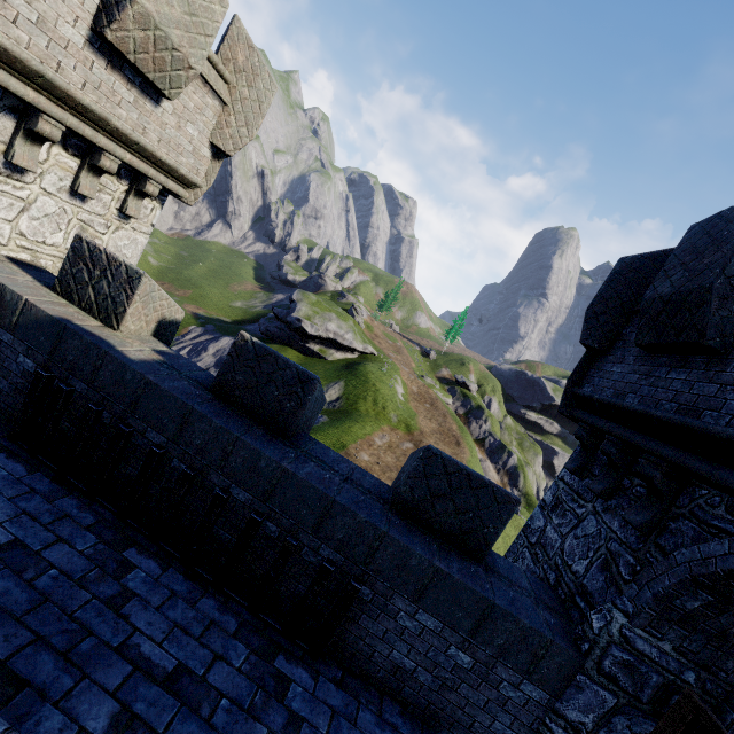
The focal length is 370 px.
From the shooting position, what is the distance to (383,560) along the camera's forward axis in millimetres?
4242

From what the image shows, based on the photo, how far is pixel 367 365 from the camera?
44969 mm

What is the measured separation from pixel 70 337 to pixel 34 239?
286 cm

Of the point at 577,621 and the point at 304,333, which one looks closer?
the point at 577,621

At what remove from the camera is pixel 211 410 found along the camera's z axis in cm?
472

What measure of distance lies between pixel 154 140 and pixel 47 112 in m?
1.72

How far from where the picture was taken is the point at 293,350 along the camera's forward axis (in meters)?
47.8

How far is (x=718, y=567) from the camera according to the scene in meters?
3.26

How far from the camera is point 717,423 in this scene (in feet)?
11.7

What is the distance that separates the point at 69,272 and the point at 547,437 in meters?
78.8

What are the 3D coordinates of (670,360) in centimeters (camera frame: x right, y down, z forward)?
(396, -8, 480)

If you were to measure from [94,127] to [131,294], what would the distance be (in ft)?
9.50

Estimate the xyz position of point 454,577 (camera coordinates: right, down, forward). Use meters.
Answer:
(0.98, 2.36, 4.11)

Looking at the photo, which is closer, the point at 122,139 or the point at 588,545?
the point at 588,545

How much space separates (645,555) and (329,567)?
140 inches

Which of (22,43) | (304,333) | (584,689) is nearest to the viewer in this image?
(584,689)

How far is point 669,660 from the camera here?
3748 mm

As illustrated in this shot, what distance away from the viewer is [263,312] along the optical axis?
64.9 m

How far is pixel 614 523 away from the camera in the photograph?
485 centimetres

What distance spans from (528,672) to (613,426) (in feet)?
11.0

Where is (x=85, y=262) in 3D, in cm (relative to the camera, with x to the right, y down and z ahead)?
(-419, -156, 546)

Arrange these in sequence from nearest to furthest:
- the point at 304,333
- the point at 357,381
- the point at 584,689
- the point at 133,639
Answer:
1. the point at 133,639
2. the point at 584,689
3. the point at 357,381
4. the point at 304,333

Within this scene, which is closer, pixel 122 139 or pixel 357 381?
pixel 122 139
